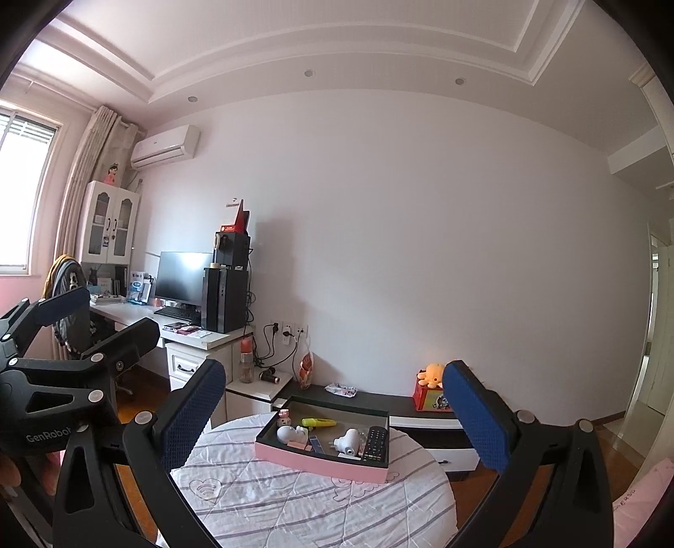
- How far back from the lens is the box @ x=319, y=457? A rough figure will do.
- ~44 cm
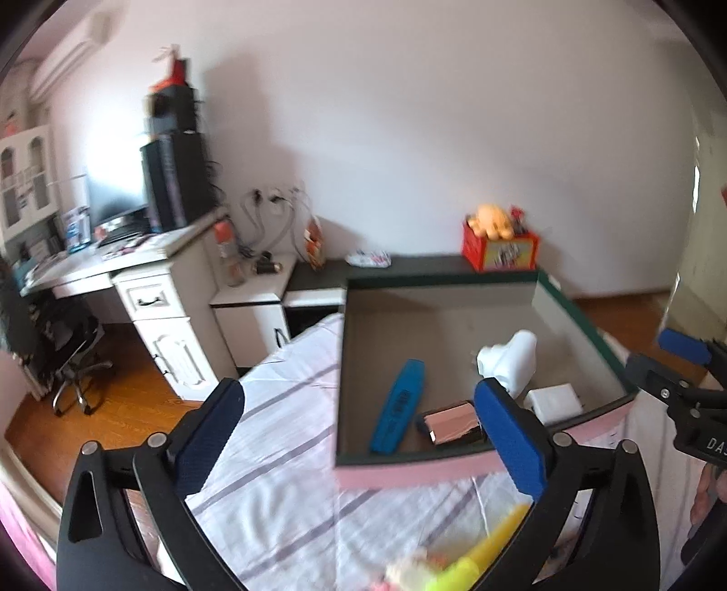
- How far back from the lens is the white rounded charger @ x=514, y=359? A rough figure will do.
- ~21 cm
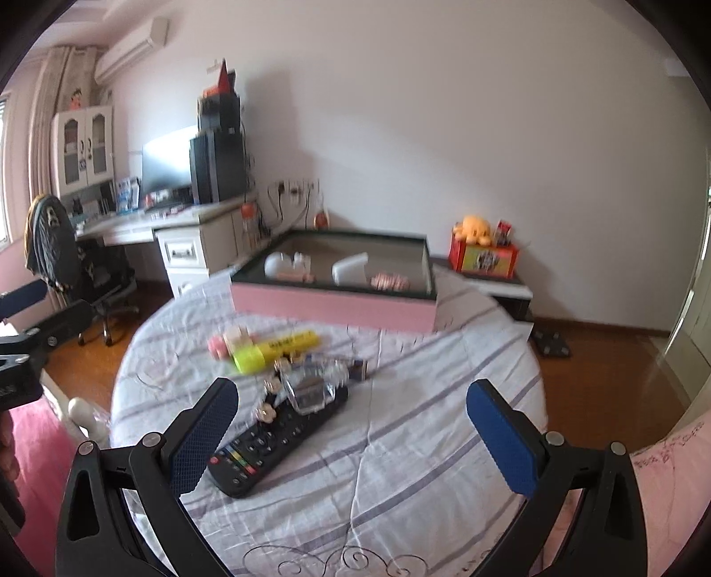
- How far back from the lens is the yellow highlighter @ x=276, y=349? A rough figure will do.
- ~29 cm
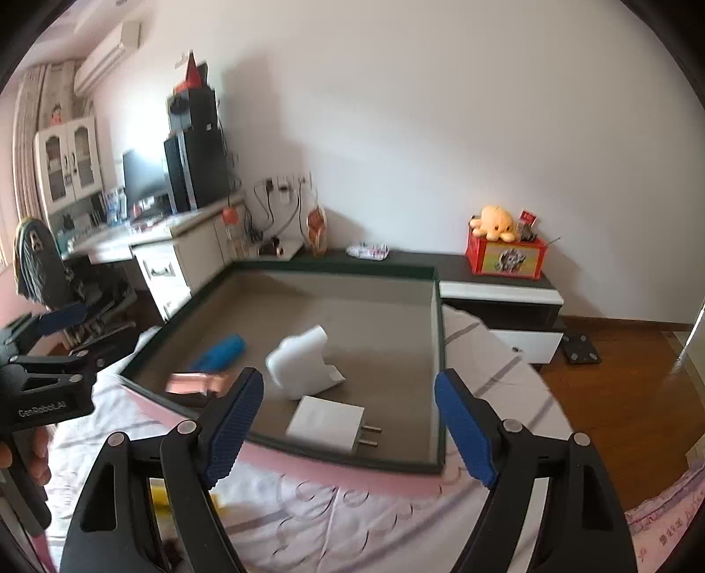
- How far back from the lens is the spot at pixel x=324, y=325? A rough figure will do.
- ~31 cm
